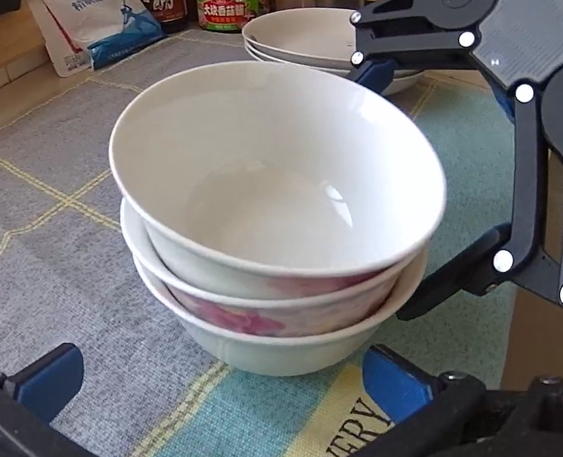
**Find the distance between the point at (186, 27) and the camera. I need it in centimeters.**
56.3cm

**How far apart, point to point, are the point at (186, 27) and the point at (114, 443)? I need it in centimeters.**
55.7cm

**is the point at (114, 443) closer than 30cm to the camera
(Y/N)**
Y

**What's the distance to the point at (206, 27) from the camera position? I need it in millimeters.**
544mm

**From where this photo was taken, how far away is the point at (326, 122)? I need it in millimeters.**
196mm

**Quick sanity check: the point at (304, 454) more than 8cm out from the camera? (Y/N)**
Y

